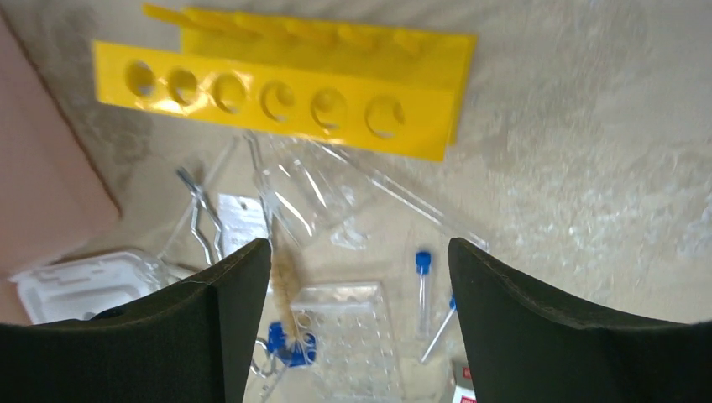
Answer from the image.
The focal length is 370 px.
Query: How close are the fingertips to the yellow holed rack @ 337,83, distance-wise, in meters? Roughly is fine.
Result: 0.10
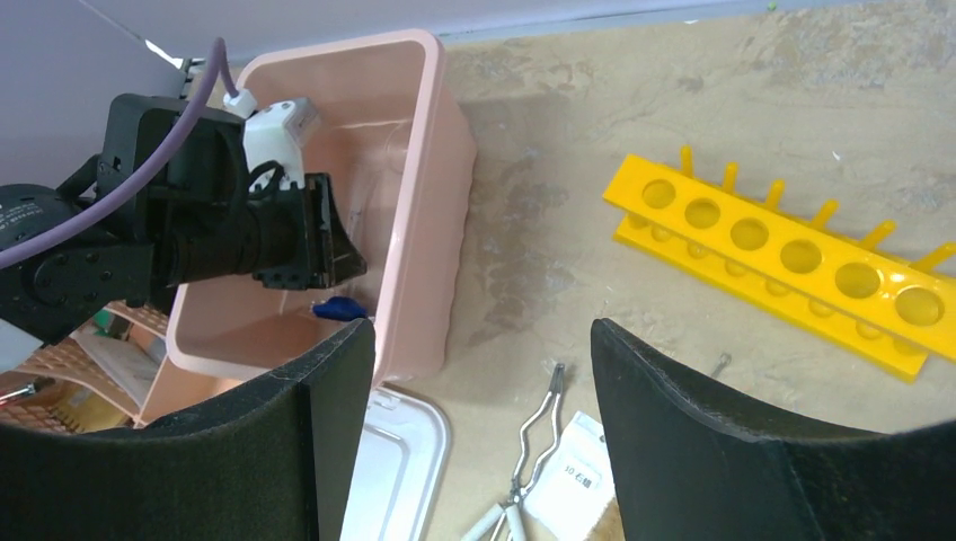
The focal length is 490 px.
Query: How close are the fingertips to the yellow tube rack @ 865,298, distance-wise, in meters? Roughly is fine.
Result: 0.26
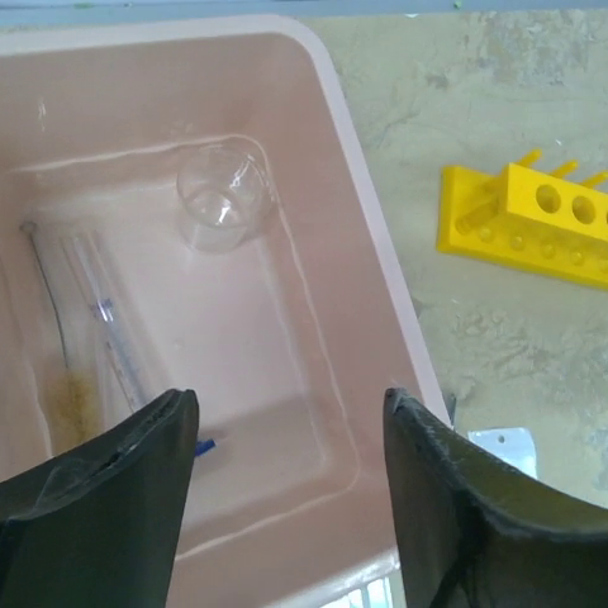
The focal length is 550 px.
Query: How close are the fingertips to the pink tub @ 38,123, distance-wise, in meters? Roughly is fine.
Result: 0.25
